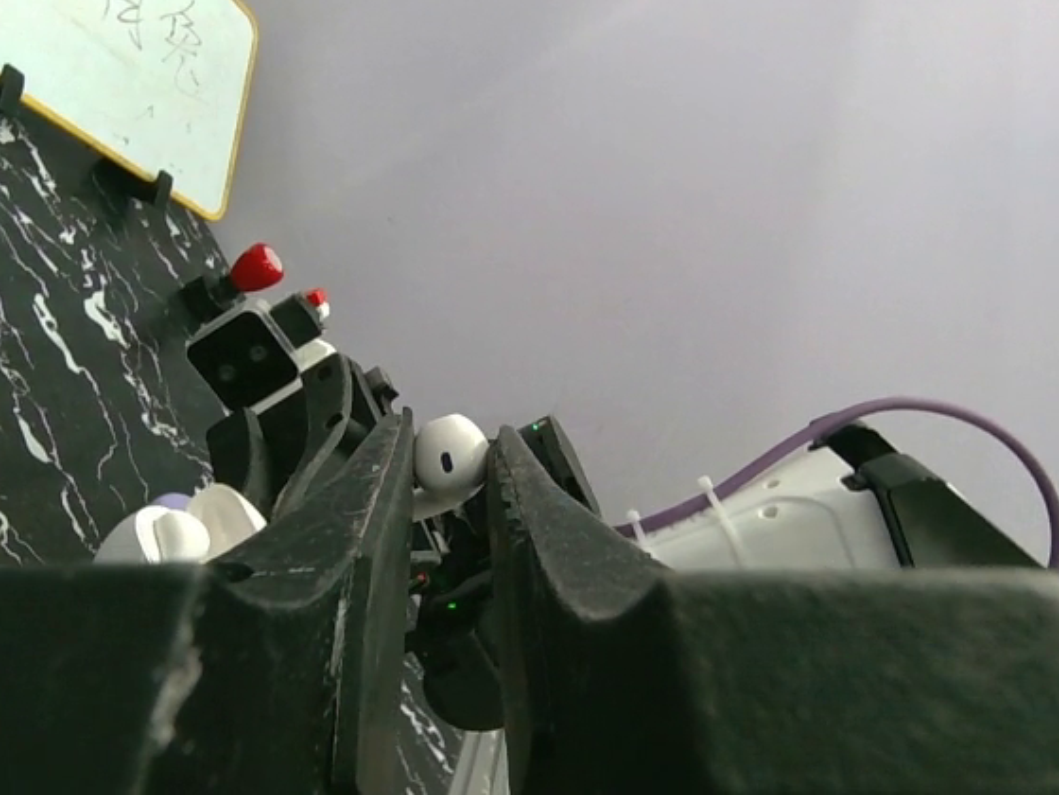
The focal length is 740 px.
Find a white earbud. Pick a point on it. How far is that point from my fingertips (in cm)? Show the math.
Where the fingertips would meet: at (448, 440), depth ≈ 14.9 cm
White earbud: at (452, 445), depth ≈ 14.0 cm
Forward = object depth − fingertip depth = 14.0 − 14.9 = -0.9 cm
Right of the fingertips ≈ 0.1 cm
Down from the fingertips ≈ 0.0 cm
Total distance = √(forward² + right² + down²) = √((-0.9)² + 0.1² + 0.0²) = 0.9 cm
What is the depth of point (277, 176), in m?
0.756
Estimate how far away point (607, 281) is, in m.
0.695
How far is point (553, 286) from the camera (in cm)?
70.7
